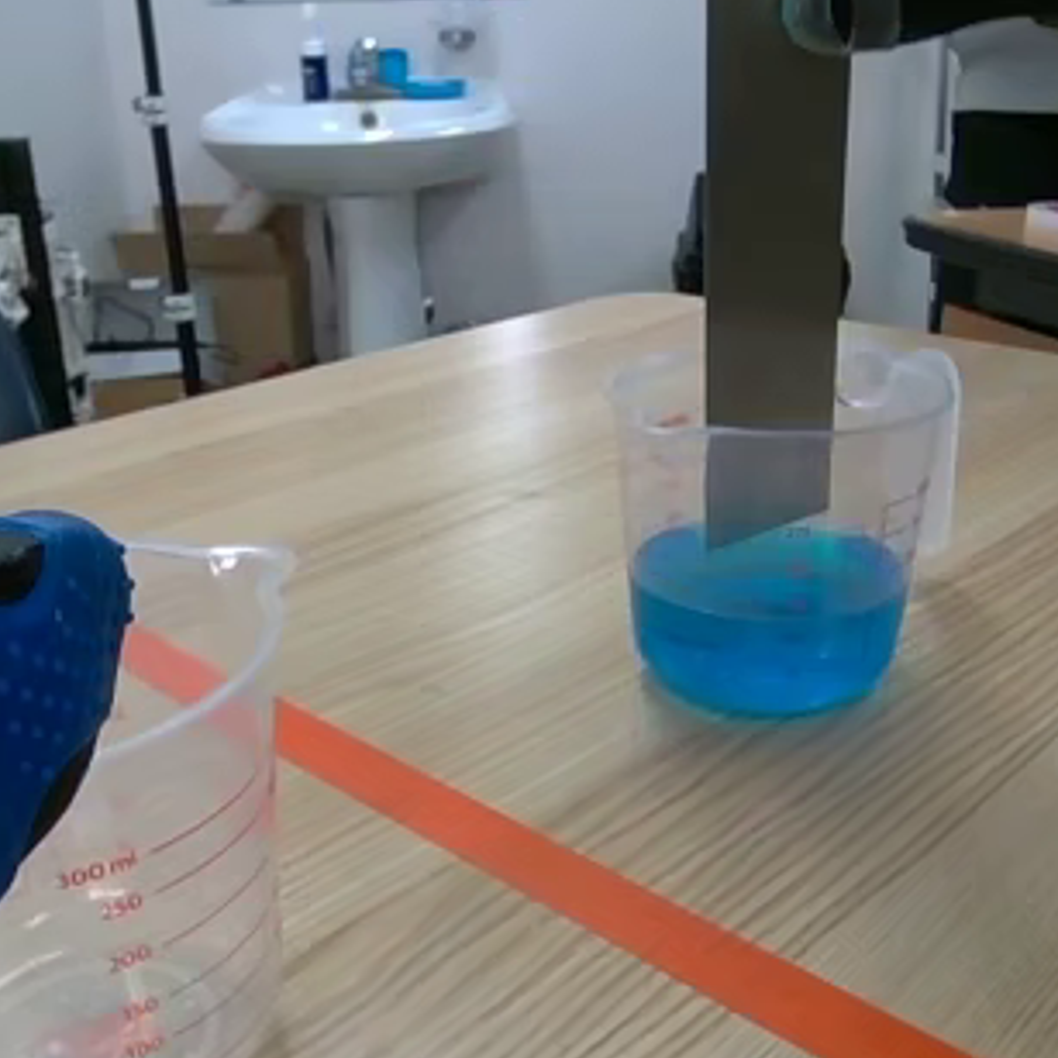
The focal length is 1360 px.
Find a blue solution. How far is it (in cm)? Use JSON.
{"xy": [780, 622], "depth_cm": 35.6}
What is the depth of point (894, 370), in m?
0.40
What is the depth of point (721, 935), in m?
0.29
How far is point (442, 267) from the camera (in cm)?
263.9
